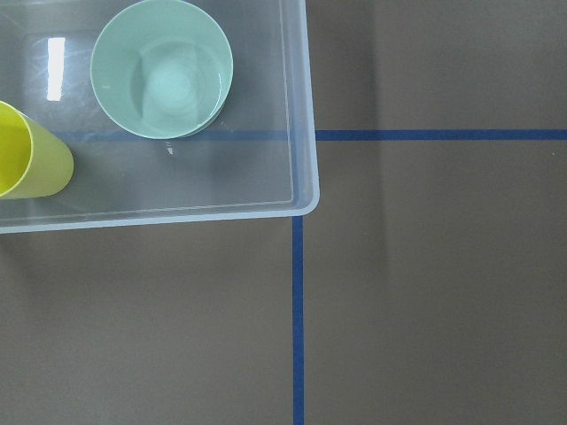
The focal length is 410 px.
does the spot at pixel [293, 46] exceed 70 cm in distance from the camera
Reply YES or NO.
NO
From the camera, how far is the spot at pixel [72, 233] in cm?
I'd estimate 38.6 cm.
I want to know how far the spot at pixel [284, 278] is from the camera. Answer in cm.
38.5 cm from the camera.
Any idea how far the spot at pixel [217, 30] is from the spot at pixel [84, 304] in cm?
Roughly 27.6 cm.
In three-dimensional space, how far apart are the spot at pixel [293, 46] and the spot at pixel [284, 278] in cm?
~21.1 cm
